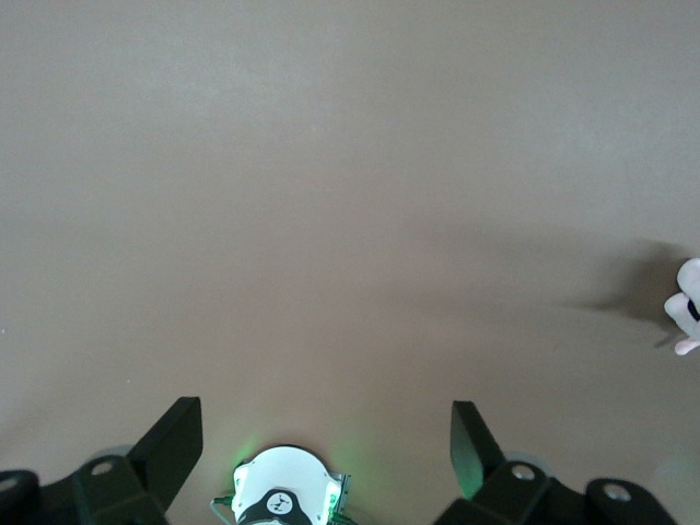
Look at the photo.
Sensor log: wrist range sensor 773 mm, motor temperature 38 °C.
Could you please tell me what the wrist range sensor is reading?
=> The wrist range sensor reads 773 mm.
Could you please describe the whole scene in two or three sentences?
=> The view looks over a mostly empty, plain greyish-beige surface, with two black gripper fingers at the lower left and lower right. Between them is a white, rounded device with a green glow and a small bear-like face emblem. At the right edge, part of a white and pale pink object is visible, casting a soft shadow.
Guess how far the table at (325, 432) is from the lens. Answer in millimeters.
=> 693mm
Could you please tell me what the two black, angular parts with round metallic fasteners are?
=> They appear to be the fingers of the robot's gripper.
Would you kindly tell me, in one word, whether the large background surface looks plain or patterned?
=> Plain.
